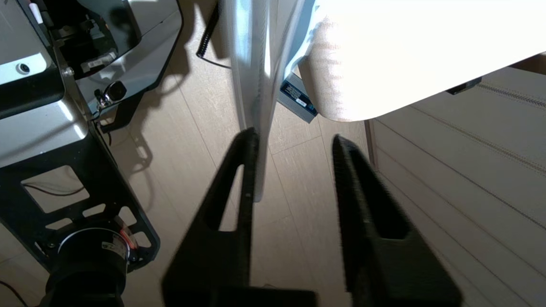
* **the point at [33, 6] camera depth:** 31.9 cm
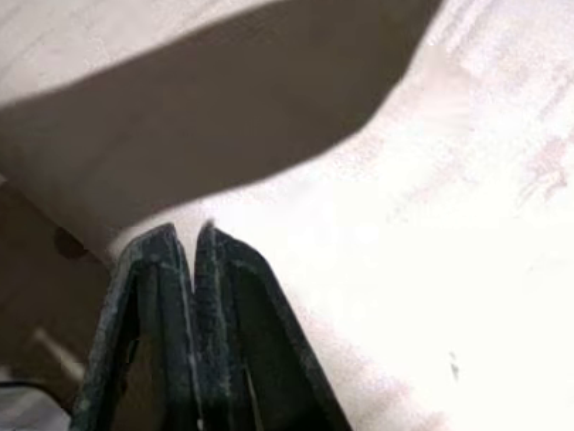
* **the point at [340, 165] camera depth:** 34.4 cm
